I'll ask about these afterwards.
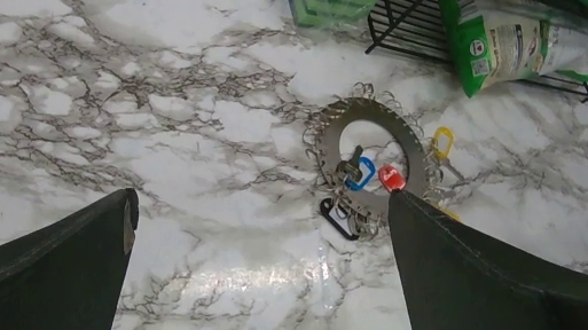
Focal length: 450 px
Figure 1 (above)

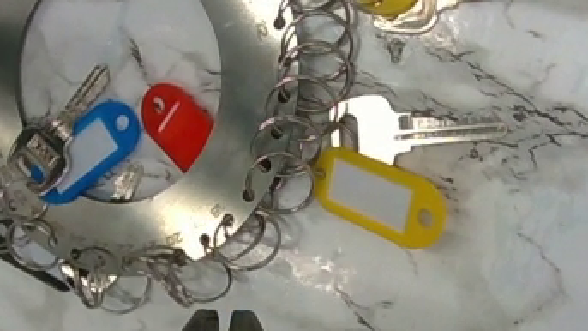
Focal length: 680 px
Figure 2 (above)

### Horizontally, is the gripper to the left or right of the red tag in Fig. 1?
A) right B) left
B

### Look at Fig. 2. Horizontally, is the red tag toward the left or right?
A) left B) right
A

